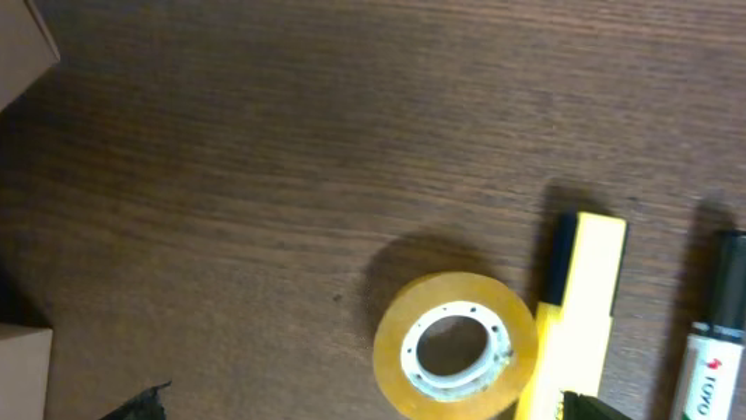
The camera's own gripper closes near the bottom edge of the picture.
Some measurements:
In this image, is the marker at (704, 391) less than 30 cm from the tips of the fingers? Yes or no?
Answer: yes
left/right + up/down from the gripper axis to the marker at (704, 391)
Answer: 11.5 cm right, then 3.7 cm down
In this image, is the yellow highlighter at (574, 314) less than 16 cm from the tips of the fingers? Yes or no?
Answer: yes
